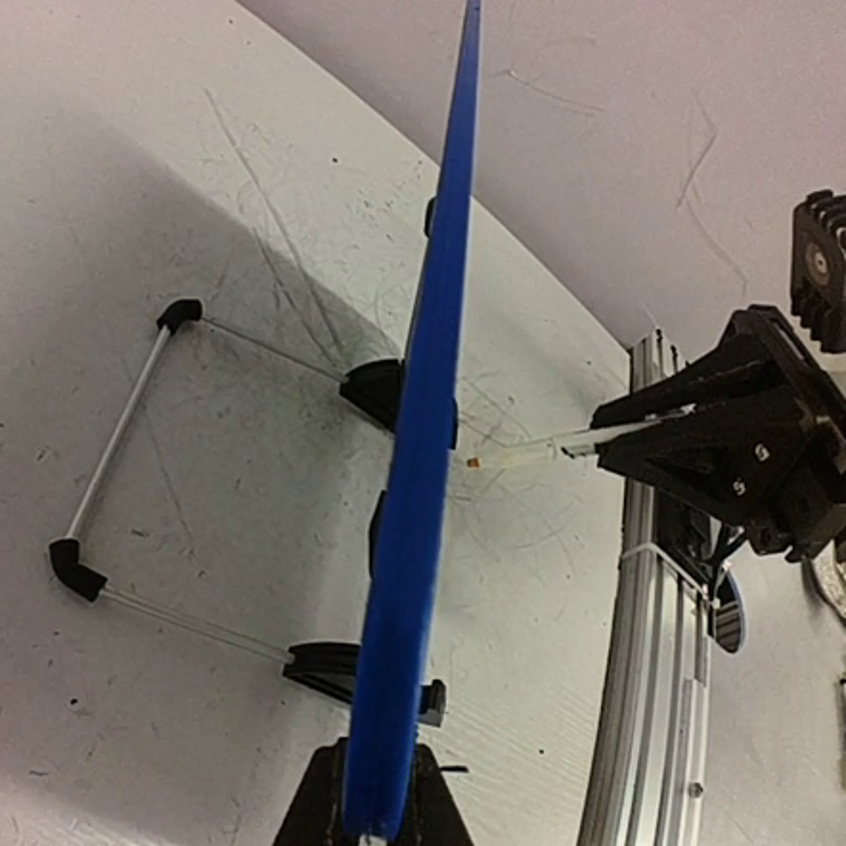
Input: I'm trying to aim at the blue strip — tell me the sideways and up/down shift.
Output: Right by 0.2 centimetres and up by 4.8 centimetres
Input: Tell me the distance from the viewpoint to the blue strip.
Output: 5.9 centimetres
